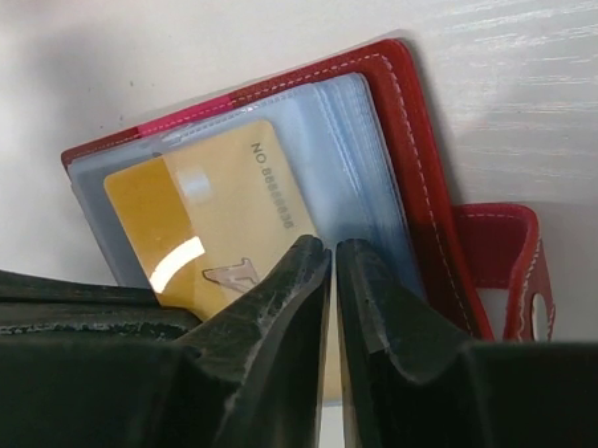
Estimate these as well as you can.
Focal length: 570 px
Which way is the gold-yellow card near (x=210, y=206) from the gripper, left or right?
Left
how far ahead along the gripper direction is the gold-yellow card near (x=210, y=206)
2 centimeters
